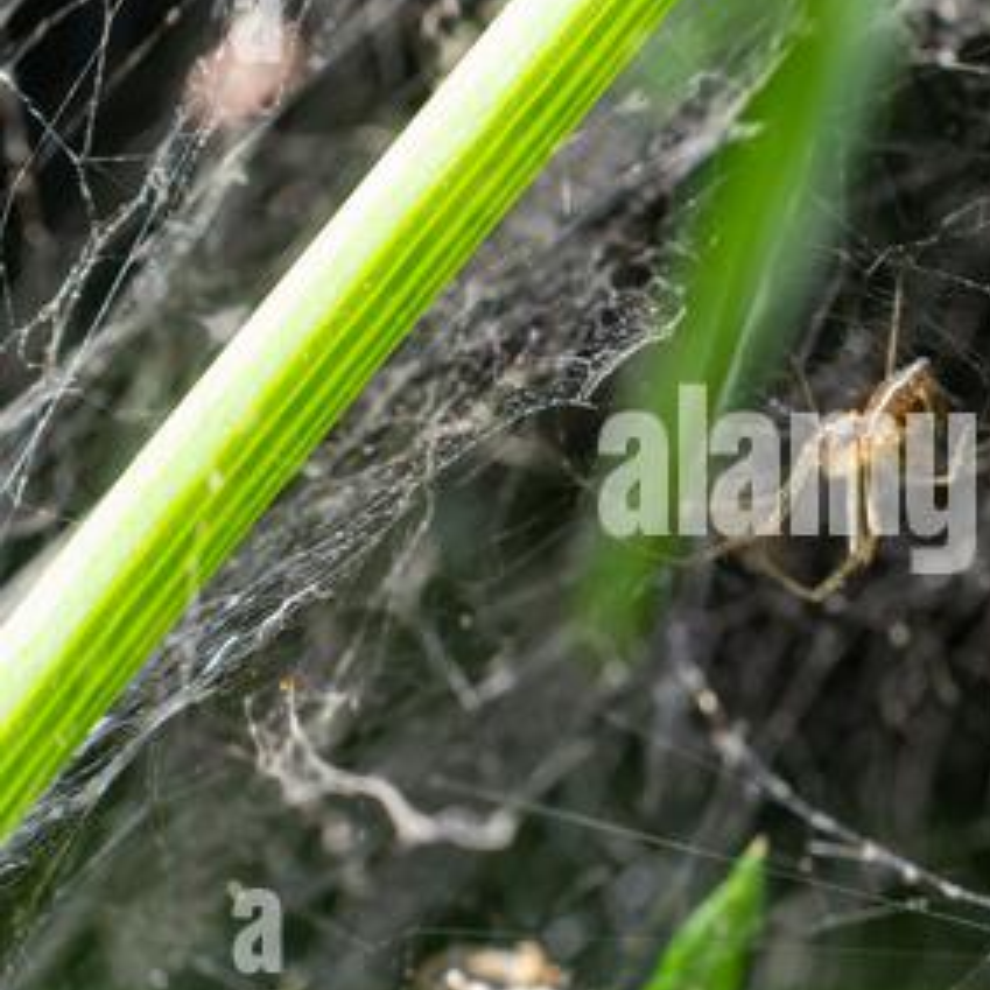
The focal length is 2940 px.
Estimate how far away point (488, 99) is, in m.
0.090
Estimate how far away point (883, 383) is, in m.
0.130
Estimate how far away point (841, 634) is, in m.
0.165
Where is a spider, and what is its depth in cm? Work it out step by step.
Pixel: (851, 467)
Endpoints: (785, 585), (900, 295)
Size in pixels = √((900 - 785)² + (585 - 295)²) = 312 px
Real size ≈ 1.4 cm
Depth = focal length × real size / size in pixels = 2940 × 1.4 / 312 = 13.2 cm
